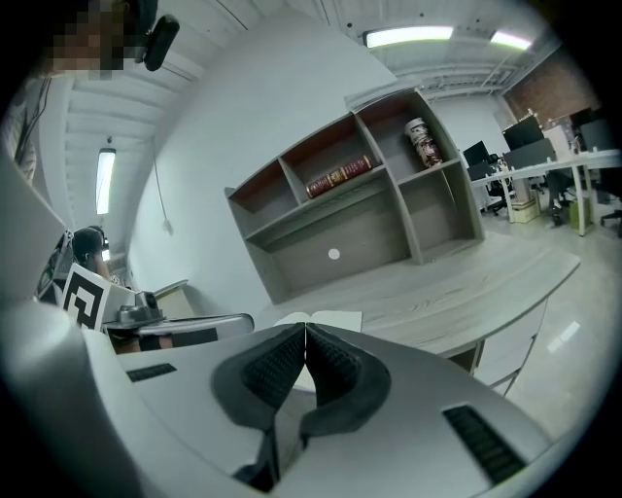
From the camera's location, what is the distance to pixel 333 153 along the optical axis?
74.5cm

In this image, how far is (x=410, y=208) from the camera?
0.630 metres

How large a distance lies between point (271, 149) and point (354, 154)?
0.534 meters

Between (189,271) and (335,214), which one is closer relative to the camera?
(335,214)

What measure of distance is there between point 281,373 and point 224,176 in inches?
51.13

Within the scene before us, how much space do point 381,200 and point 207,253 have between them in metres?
1.394

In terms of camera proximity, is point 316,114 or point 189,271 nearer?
point 316,114

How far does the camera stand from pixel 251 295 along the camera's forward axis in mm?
1083

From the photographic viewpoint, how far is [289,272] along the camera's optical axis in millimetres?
921

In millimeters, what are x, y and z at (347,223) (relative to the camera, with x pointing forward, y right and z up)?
(760, 199, 148)

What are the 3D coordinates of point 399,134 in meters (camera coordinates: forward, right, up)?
(0.600, 0.487, 0.630)

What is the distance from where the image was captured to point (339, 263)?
812mm

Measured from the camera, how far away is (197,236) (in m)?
1.177

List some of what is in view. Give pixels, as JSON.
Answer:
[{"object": "notebook", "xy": [326, 320]}]

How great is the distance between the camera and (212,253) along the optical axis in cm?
114.5

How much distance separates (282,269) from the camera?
932mm

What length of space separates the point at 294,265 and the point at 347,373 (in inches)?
33.10

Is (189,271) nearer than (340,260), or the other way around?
(340,260)
